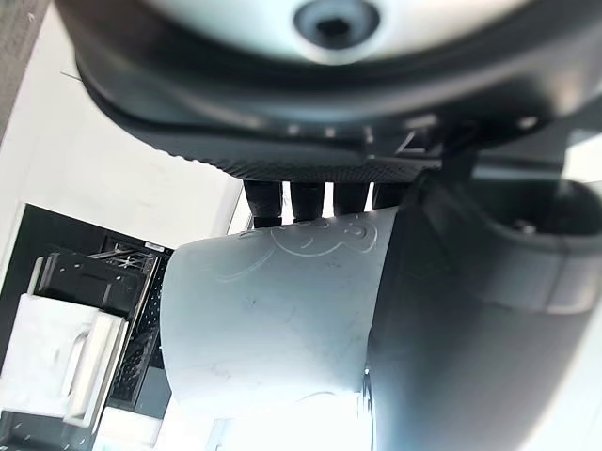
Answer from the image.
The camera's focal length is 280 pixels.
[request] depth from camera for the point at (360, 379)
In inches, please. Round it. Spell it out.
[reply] three inches
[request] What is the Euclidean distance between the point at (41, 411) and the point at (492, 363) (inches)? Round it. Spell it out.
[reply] forty inches
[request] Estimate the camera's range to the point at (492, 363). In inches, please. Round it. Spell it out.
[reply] two inches
